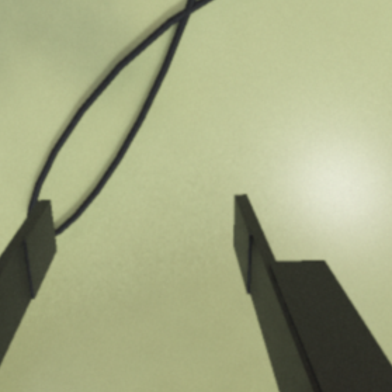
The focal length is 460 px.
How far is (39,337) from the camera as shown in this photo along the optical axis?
27.9cm

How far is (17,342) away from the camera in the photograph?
27.8cm

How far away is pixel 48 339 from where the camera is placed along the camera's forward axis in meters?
0.28

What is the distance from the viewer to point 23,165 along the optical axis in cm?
23.6

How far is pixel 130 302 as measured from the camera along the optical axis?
0.899 ft
